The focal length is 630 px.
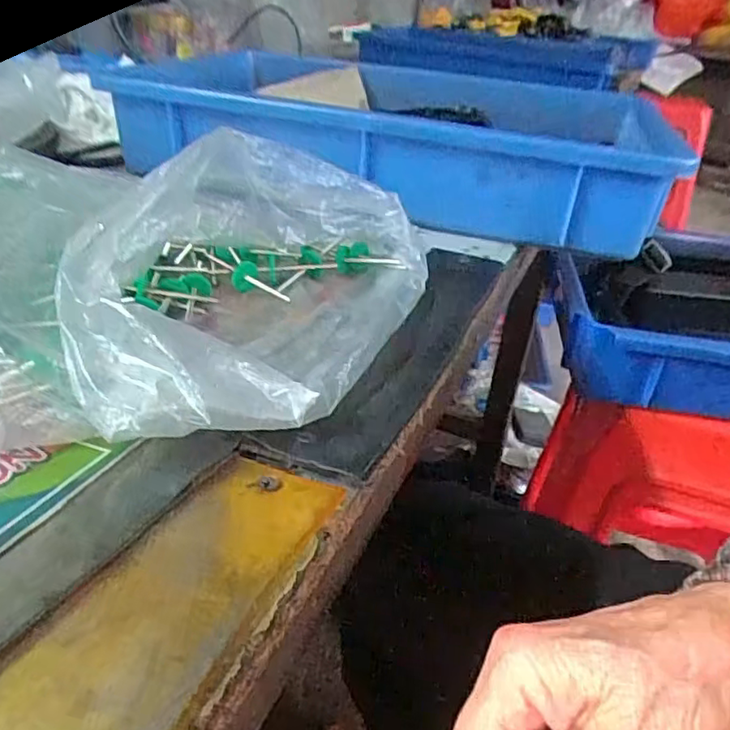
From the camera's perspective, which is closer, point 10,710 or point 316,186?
point 10,710

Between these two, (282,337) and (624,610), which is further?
(282,337)

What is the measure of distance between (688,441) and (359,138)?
37.1cm

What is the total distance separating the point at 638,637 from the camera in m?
0.203

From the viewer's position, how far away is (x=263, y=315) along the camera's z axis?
1.099ft

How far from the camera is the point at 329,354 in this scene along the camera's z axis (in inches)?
10.52

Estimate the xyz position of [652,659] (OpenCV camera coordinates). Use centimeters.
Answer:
(9.0, 9.2, 19.7)

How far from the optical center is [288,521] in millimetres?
209

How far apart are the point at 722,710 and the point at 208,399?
7.39 inches

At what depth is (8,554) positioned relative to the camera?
186 mm

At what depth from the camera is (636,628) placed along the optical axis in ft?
0.677

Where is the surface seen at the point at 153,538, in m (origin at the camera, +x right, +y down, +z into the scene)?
(-0.065, 0.053, 0.194)

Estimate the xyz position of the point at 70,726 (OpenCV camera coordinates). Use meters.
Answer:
(-0.069, 0.085, 0.148)

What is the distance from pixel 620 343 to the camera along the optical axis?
49.1cm

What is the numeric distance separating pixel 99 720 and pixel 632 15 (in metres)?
2.139

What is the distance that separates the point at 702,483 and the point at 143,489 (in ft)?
1.646

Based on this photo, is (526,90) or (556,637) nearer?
(556,637)

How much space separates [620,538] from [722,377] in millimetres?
191

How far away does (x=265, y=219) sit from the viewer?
352 millimetres

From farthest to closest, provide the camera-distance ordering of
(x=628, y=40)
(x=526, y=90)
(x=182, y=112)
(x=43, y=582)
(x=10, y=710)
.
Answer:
(x=628, y=40), (x=526, y=90), (x=182, y=112), (x=43, y=582), (x=10, y=710)

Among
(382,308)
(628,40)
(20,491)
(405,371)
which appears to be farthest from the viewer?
(628,40)

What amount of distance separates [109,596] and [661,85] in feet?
7.773

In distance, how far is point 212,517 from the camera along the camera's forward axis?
0.679ft
